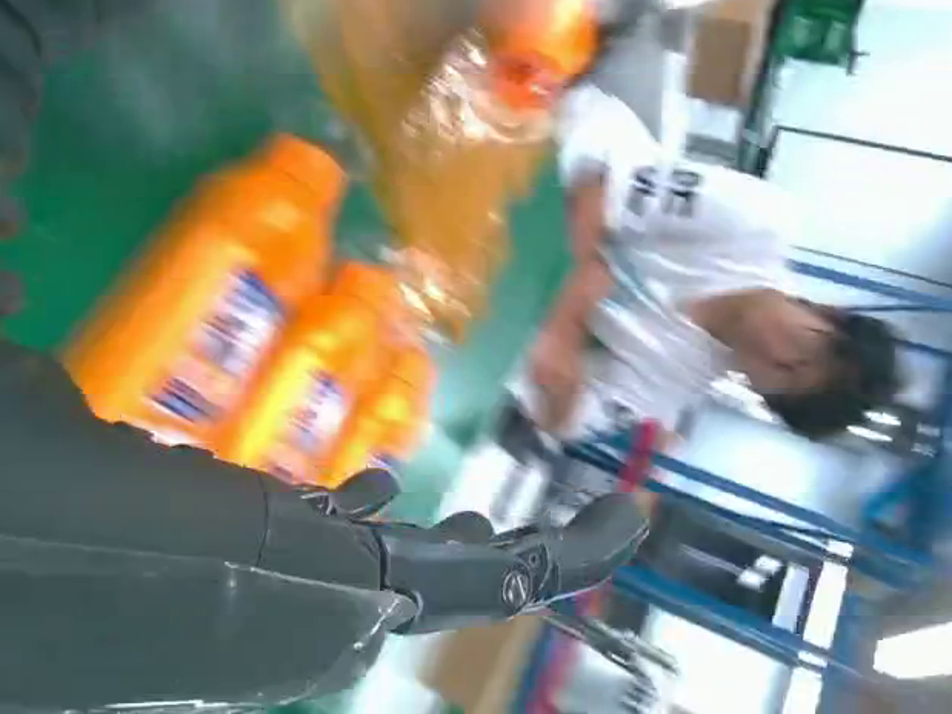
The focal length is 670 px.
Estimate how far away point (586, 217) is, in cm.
108.9
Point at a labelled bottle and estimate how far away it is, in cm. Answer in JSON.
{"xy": [383, 430], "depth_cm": 53.6}
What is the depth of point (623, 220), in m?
1.119
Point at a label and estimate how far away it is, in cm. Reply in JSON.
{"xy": [197, 391], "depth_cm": 32.2}
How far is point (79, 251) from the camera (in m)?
0.309
